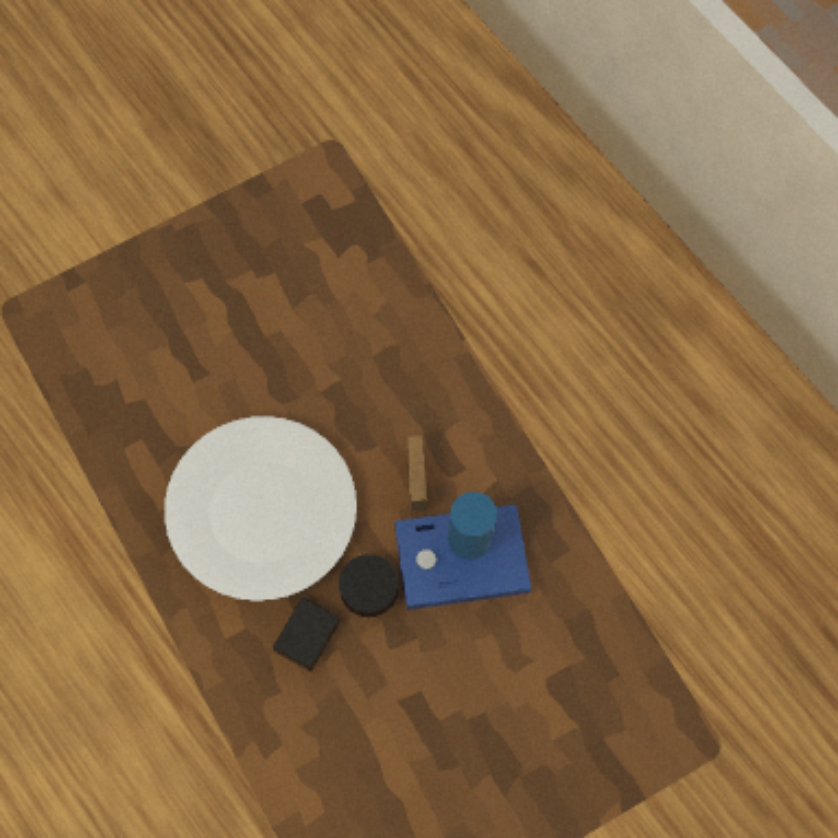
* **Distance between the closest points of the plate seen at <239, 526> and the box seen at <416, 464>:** 4.3 centimetres
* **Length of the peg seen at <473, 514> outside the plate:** 6.7 centimetres
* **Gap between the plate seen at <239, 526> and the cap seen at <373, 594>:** 0.7 centimetres
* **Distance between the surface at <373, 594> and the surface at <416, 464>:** 10.8 centimetres
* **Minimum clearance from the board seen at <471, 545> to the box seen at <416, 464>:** 0.9 centimetres
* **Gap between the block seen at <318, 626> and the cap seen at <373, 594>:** 1.2 centimetres
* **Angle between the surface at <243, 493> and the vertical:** 90 degrees
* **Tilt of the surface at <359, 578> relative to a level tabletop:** 0 degrees
